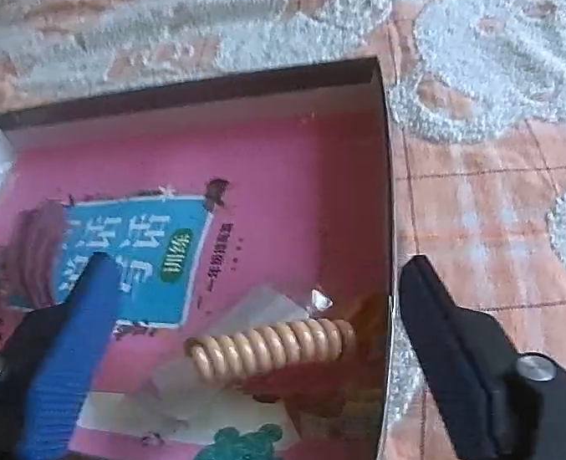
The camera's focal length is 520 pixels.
<question>At what distance from the camera does the point at [75, 33] appear in centimetres? Tell me briefly.</question>
<answer>47.4 centimetres.</answer>
<question>What's the distance from my viewpoint to the point at [63, 363] in centimetres? Answer in a sentence.</question>
<answer>It's roughly 8.8 centimetres from the lens.</answer>
<question>Kindly provide the distance between the point at [63, 363] and the point at [75, 33]. I need it in centimetres. Tell me briefly.</question>
<answer>About 47.9 centimetres.</answer>
<question>Less than 50 centimetres between the lens and the point at [138, 215]?</question>
<answer>yes</answer>
